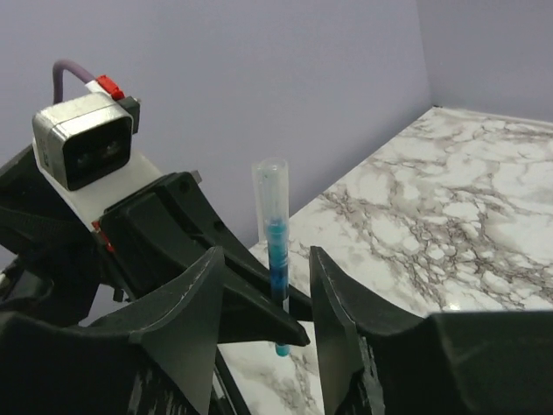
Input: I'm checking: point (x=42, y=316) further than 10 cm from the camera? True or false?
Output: true
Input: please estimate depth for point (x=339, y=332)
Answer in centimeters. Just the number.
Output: 6.5
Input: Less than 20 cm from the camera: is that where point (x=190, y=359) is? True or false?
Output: true
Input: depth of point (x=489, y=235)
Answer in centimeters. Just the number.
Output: 51.2
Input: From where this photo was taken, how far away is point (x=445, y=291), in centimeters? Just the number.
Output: 47.6
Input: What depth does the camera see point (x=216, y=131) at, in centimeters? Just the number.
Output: 62.9
